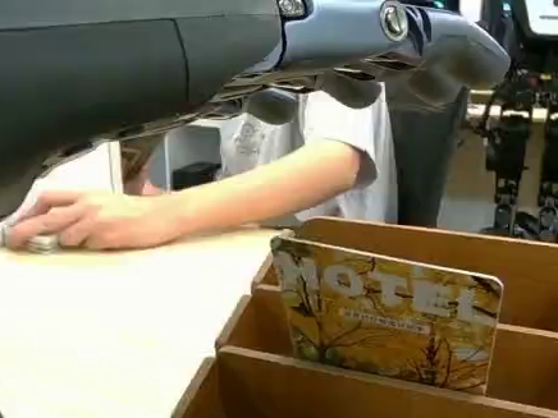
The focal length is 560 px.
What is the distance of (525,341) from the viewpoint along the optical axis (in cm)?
13.8

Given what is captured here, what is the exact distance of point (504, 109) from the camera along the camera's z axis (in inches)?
81.07

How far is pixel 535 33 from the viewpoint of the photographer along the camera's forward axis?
197.3cm

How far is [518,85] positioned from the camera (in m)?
2.084

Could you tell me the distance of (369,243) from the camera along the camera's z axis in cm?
17.8

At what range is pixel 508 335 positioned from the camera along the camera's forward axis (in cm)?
14.0

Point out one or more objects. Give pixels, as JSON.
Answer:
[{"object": "card", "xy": [389, 316]}]
